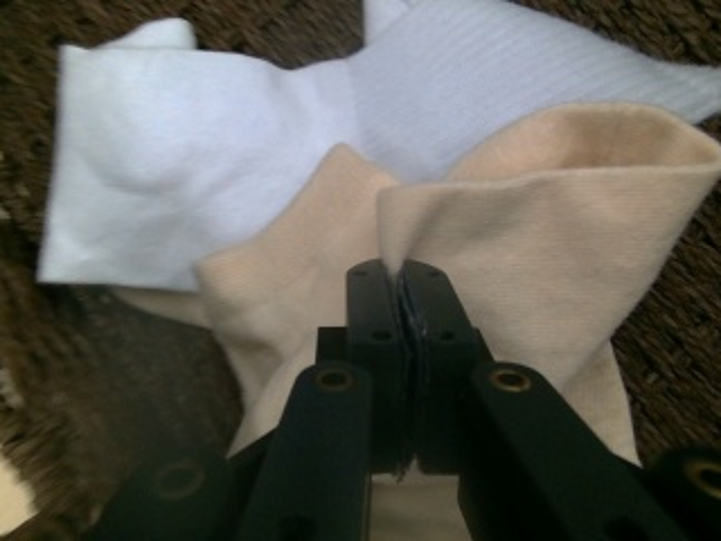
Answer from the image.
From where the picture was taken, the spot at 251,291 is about 13.3 cm away.
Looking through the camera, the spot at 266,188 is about 15.3 cm away.
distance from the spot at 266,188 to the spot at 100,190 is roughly 5.2 cm
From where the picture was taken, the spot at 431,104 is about 14.1 cm away.
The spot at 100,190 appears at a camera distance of 15.0 cm.
